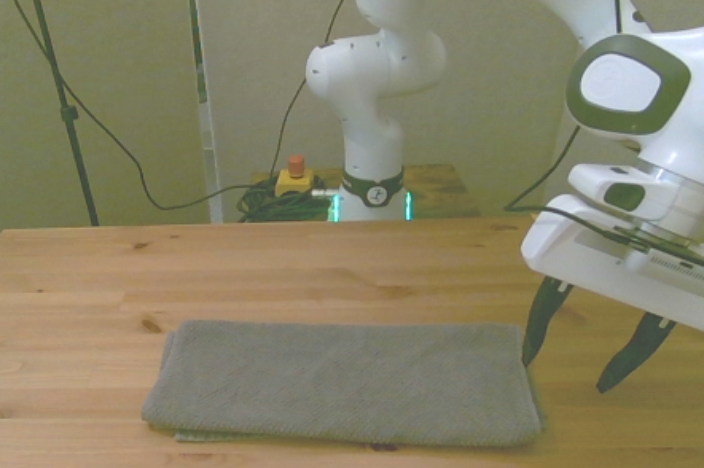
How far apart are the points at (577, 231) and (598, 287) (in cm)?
6.0
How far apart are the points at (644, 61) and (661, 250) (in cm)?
16.8
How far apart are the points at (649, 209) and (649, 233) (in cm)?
2.9
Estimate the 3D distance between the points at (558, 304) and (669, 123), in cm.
18.4
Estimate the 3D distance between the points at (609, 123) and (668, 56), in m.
0.068
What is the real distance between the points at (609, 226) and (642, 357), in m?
0.149
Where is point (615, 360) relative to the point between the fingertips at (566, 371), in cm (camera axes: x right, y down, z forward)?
4.7, -1.2, -0.6
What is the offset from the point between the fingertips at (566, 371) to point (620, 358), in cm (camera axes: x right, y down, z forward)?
4.9, -1.5, -1.2
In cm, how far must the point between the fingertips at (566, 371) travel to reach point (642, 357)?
7.1
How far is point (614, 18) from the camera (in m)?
0.672
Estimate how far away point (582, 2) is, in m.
0.687
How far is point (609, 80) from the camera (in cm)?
56.0
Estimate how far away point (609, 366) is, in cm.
64.1
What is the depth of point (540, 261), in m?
0.581
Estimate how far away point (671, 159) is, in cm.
53.2
